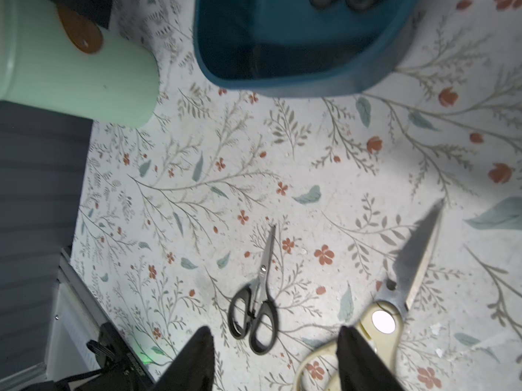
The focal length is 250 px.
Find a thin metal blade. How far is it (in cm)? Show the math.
Pixel: (412, 259)
Endpoints: (392, 303), (443, 200)
Apparent span = √((443 - 392)² + (303 - 200)²) = 115 px
Physical span ≈ 7.7 cm
Depth = focal length × physical span / apparent span = 250 × 7.7 / 115 = 16.7 cm
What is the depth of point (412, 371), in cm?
18.0
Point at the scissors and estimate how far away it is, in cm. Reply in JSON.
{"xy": [380, 326], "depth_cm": 18.0}
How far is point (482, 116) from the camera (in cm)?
15.8
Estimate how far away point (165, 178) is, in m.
0.33
